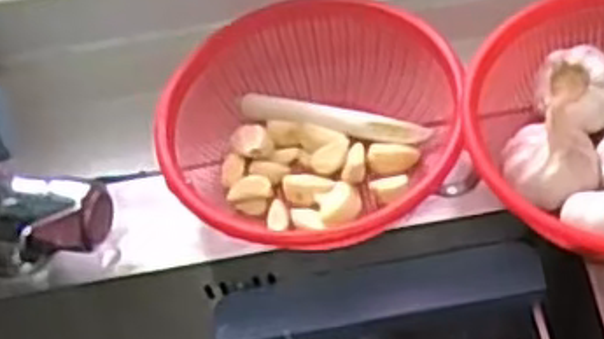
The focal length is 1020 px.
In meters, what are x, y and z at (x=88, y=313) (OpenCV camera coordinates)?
(-0.150, 0.102, 0.733)

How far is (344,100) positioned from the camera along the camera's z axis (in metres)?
0.627

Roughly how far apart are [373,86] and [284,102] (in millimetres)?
56

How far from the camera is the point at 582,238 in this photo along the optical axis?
0.505 meters

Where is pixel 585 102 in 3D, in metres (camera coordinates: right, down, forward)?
(0.158, -0.038, 0.560)

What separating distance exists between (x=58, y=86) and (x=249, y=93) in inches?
5.40

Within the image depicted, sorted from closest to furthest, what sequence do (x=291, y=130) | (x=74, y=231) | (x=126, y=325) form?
1. (x=74, y=231)
2. (x=291, y=130)
3. (x=126, y=325)

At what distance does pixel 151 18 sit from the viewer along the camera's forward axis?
65.7 cm

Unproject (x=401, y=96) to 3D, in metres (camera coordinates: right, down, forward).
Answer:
(0.060, -0.044, 0.616)

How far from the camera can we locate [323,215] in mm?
570

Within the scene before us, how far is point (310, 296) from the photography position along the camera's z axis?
59.3cm

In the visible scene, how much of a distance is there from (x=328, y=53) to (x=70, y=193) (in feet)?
0.587

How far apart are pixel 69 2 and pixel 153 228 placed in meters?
0.143

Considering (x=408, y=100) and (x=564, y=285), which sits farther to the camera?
(x=408, y=100)

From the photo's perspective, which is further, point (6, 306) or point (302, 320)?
point (6, 306)

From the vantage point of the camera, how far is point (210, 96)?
612mm

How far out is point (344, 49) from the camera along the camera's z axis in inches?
24.67

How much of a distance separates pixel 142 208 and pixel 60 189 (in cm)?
7.5

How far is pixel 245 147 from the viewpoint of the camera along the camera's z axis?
59.2 cm

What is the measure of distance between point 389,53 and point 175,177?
156 millimetres

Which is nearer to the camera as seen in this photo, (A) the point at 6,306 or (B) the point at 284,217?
(B) the point at 284,217

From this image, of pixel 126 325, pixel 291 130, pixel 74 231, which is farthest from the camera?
pixel 126 325

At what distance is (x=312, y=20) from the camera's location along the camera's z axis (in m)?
0.624
